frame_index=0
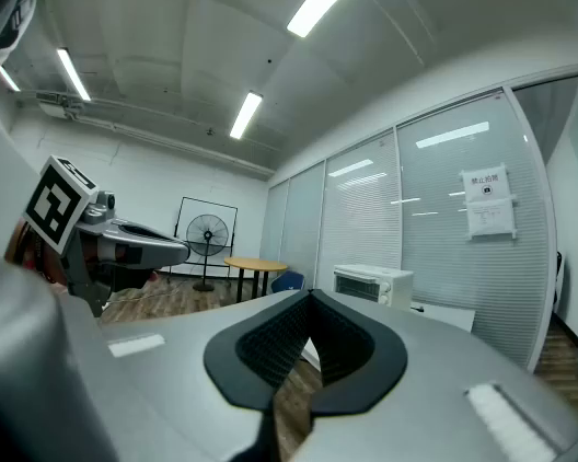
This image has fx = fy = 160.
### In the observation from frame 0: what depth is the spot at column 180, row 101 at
Approx. 269 cm.

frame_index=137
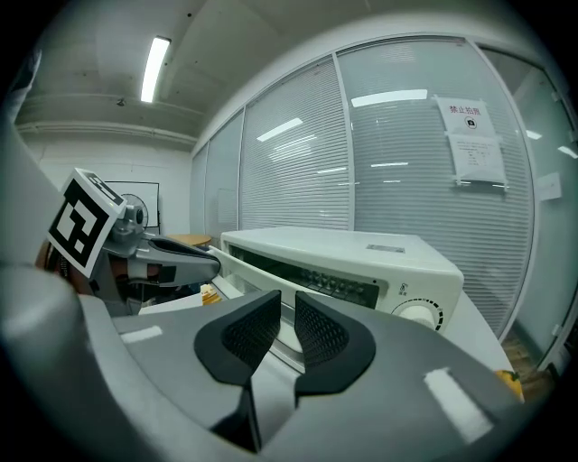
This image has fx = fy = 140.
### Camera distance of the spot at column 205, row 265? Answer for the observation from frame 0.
Approx. 308 cm.

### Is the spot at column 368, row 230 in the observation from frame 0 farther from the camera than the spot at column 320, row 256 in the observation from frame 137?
Yes.

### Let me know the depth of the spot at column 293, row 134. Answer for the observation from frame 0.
Approx. 335 cm.

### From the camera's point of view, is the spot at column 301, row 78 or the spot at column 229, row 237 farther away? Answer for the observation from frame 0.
The spot at column 229, row 237.

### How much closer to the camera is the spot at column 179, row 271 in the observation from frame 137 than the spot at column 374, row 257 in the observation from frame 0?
126 cm.

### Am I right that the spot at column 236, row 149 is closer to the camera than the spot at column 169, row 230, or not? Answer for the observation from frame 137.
Yes.

